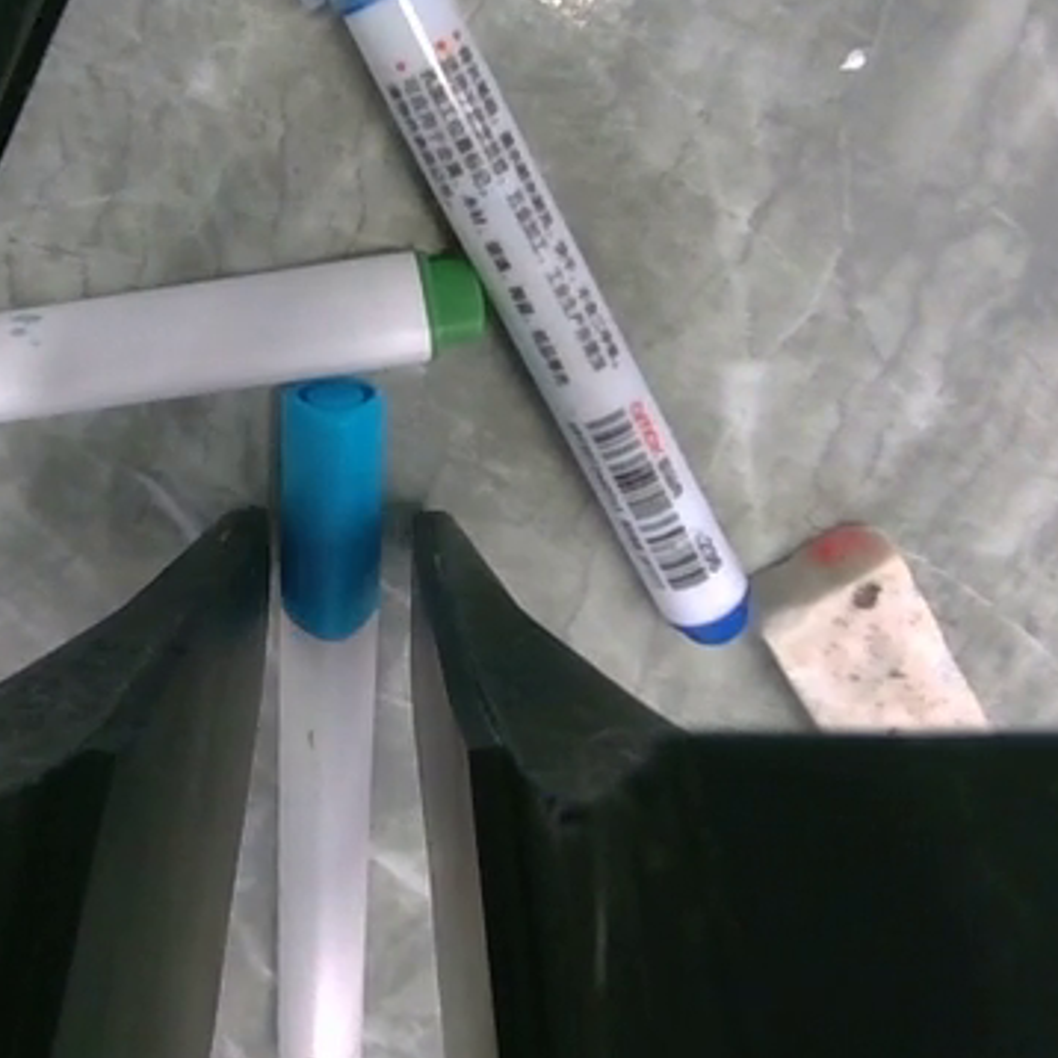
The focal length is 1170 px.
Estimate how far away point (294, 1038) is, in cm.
18.2
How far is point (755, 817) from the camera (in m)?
0.033
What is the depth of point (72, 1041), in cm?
7.0
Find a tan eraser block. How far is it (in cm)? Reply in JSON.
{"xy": [846, 625], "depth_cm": 14.9}
